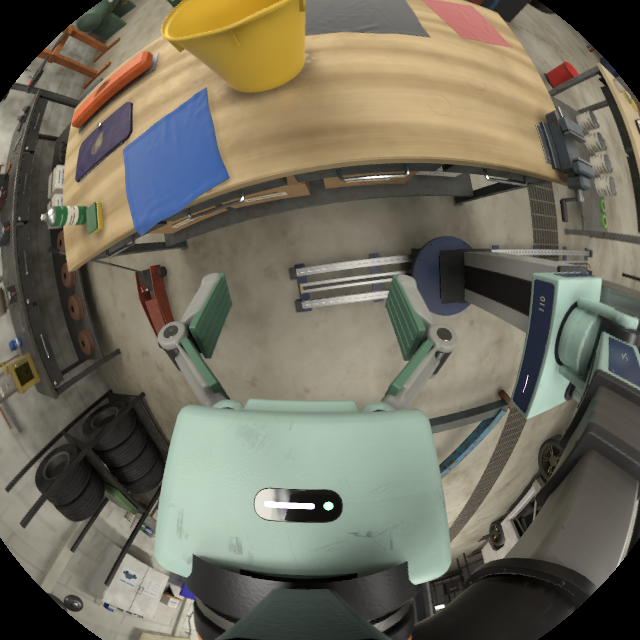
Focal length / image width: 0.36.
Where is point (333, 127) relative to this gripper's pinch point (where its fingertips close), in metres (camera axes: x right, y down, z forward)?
(0.036, -0.399, 0.250)

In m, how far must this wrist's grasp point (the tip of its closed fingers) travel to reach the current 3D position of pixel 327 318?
1.33

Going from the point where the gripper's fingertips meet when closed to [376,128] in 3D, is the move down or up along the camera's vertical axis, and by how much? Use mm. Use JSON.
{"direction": "up", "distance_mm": 399}

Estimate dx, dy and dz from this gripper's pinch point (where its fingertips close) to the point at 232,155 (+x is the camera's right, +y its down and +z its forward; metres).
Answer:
(-0.193, -0.357, 0.280)

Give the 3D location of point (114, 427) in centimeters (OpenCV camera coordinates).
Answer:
(-187.6, 98.1, 137.7)

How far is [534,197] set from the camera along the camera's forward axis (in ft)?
3.45

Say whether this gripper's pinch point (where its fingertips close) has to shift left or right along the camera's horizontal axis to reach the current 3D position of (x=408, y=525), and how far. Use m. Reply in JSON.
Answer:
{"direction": "right", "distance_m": 0.026}

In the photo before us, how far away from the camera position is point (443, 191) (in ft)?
3.17

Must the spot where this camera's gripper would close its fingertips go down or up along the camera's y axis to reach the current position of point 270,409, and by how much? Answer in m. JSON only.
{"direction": "down", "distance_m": 0.043}

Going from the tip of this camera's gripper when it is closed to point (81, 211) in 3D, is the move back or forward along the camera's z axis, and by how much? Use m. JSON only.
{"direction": "forward", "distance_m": 0.286}

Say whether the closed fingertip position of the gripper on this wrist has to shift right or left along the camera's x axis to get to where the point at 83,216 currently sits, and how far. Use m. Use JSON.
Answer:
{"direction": "left", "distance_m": 0.793}

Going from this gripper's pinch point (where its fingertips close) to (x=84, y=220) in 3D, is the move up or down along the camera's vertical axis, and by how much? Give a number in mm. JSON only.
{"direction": "up", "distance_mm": 323}

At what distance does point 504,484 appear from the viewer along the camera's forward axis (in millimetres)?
2075

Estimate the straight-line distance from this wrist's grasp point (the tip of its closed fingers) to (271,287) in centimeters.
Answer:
133.7

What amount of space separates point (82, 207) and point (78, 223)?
57 mm

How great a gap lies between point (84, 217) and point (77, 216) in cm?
3.3

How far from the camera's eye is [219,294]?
4.73 inches

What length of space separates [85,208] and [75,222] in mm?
62

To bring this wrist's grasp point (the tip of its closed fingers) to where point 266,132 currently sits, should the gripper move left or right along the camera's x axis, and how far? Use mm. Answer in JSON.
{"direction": "left", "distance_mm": 113}

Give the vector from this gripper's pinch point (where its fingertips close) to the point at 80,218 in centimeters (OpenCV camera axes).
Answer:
(-79.7, -32.2, 29.3)
